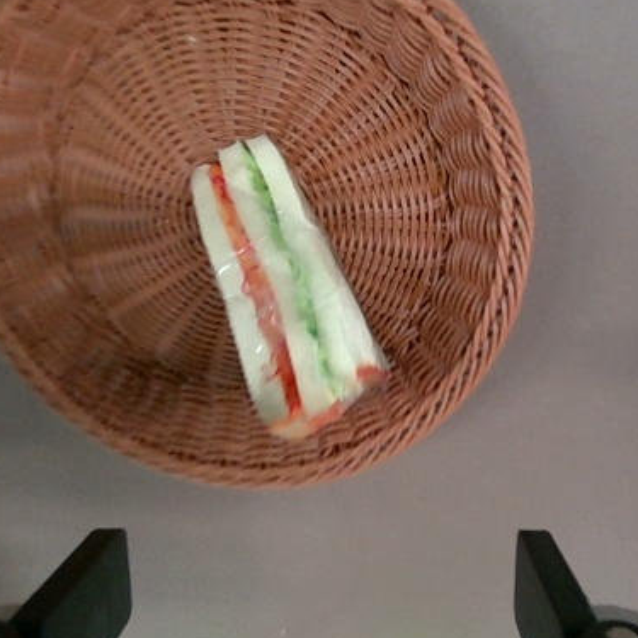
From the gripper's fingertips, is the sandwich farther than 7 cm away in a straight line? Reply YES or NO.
YES
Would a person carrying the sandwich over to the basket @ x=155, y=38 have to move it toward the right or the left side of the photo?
Left
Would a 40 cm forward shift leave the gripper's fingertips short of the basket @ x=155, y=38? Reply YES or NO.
NO
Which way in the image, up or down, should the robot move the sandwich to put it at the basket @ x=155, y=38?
Up
